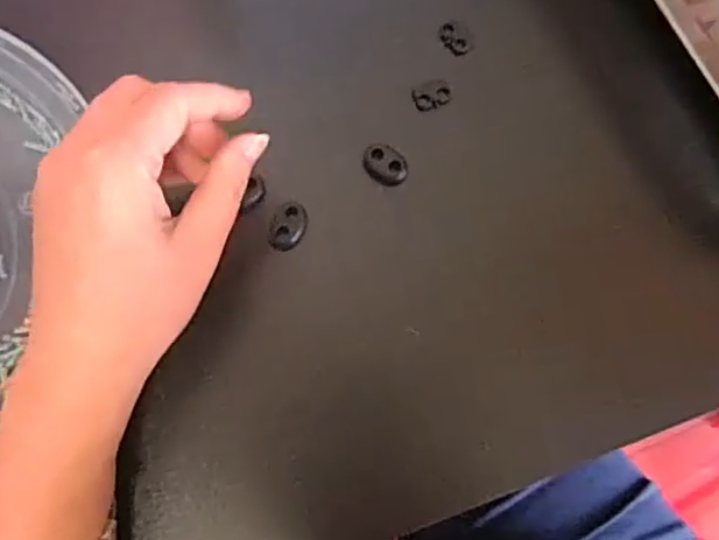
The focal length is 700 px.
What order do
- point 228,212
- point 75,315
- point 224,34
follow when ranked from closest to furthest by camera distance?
point 75,315
point 228,212
point 224,34

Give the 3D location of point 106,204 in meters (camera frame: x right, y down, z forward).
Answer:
(-0.085, -0.022, 0.231)

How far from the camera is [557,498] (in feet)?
1.474

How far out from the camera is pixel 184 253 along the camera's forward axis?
25.5 cm

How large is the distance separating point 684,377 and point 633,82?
0.183 metres

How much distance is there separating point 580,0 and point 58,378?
345mm

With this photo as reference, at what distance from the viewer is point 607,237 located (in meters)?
0.450

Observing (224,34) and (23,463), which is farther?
(224,34)

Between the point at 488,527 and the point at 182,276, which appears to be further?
the point at 488,527

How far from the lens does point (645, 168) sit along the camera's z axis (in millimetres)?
425

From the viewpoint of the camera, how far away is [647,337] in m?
0.451

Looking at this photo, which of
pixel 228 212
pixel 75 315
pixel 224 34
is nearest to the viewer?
pixel 75 315

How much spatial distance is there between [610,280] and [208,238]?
0.291 metres

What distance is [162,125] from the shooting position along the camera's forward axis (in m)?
0.241

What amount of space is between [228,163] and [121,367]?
0.087 m

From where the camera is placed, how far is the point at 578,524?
44.4cm

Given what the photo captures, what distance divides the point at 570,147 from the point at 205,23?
0.237 meters

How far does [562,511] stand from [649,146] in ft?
0.752

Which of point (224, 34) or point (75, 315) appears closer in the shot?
point (75, 315)

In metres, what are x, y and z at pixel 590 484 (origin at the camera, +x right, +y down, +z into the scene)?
(0.145, 0.135, 0.452)

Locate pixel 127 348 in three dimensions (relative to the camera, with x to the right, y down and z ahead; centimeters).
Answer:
(-8.4, 2.8, 25.1)

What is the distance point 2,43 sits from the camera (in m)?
0.334

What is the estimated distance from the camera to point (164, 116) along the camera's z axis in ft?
0.797
